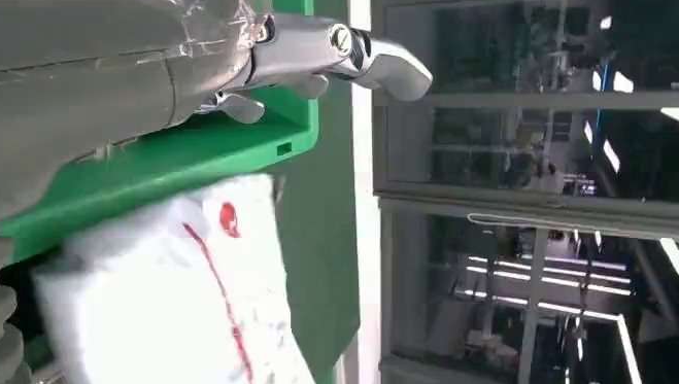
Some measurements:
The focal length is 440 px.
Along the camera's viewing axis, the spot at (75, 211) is 0.19 m out.
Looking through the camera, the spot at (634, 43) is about 2.23 m away.
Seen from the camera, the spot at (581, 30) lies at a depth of 2.30 m.
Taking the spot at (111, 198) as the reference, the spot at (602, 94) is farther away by 2.11 m.
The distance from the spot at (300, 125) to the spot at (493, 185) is 2.48 m.
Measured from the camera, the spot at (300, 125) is 0.36 m away.
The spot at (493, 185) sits 2.65 m from the camera.
